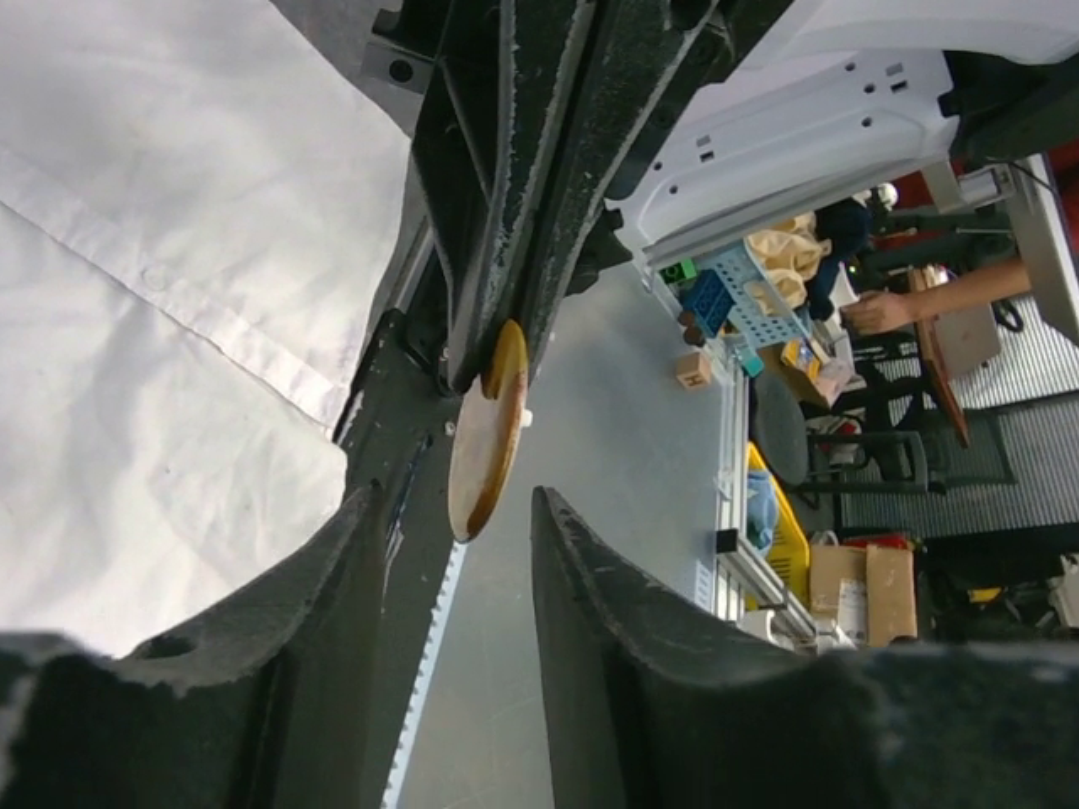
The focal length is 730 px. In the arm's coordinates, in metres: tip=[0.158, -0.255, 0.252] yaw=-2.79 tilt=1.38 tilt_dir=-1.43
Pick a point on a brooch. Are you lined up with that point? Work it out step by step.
Brooch: pixel (489, 430)
Spot straight below the gripper: (43, 610)
Error right in the image ~ -0.003 m
Error up in the image ~ 0.011 m
Image right, in the arm's axes = (cos(yaw), sin(yaw)) = (cos(-2.79), sin(-2.79)) = (-0.939, -0.344)
Image up, in the arm's axes = (-sin(yaw), cos(yaw)) = (0.344, -0.939)
Move = error right * image right + error up * image up = -0.003 * (-0.939, -0.344) + 0.011 * (0.344, -0.939) = (0.007, -0.009) m
Goal = tip + move = (0.158, -0.255) + (0.007, -0.009) = (0.165, -0.264) m
Distance to move = sqrt(0.007**2 + (-0.009)**2) = 0.011 m
Lined up (within 0.02 m)? 0.011 < 0.02, so yes
